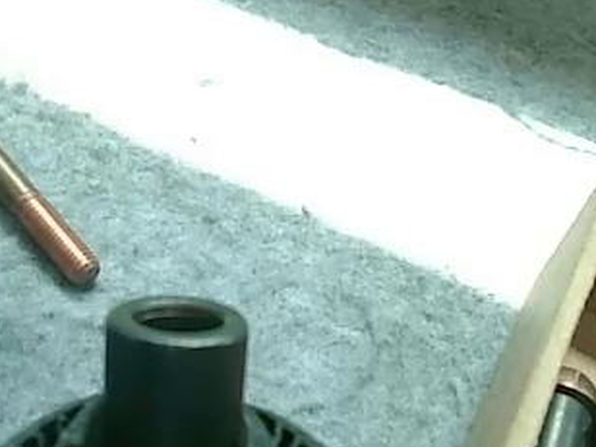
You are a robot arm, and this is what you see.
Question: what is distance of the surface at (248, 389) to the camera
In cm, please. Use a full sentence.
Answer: Relative to the camera, the surface at (248, 389) sits at a depth of 22.1 cm.

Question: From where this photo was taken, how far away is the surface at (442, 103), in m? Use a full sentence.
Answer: From where the picture was taken, the surface at (442, 103) is about 0.328 m away.

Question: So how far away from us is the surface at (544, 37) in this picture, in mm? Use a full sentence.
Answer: Along the camera's viewing axis, the surface at (544, 37) is 377 mm out.

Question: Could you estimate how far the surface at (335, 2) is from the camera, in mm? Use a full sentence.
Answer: The z-distance from the camera to the surface at (335, 2) is 360 mm.

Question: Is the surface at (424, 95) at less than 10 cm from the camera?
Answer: No

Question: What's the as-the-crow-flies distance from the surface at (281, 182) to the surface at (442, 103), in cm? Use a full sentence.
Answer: A straight line from the surface at (281, 182) to the surface at (442, 103) would be 8.2 cm long.

